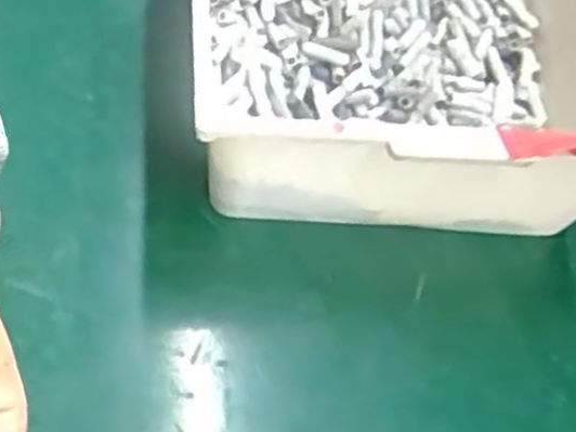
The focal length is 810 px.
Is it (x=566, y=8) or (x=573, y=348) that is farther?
(x=566, y=8)

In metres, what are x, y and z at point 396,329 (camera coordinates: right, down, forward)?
(0.061, 0.068, 0.529)

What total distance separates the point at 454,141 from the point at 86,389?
24.4cm

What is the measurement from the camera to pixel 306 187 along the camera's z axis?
1.689 ft

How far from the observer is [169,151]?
1.881 feet

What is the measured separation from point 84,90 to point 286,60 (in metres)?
0.150

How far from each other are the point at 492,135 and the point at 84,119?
26.9 cm

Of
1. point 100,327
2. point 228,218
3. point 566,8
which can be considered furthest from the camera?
point 566,8

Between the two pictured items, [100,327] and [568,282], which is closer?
[100,327]

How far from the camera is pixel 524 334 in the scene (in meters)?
0.550

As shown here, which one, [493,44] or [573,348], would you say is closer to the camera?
[573,348]

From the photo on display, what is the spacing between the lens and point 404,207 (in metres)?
0.536

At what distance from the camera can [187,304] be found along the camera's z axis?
0.514 metres

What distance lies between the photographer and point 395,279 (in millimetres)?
552

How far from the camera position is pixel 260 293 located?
20.80 inches

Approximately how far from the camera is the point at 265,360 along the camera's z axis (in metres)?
0.503

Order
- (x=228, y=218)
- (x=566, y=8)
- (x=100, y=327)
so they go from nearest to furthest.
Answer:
(x=100, y=327) < (x=228, y=218) < (x=566, y=8)

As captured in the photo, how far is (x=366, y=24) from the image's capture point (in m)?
0.593

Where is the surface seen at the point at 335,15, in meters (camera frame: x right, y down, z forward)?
(0.029, -0.138, 0.583)

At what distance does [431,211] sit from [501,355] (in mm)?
93

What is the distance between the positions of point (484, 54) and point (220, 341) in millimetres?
298

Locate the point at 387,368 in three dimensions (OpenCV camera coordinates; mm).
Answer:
(53, 89, 512)

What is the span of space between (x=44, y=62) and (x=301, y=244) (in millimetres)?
237
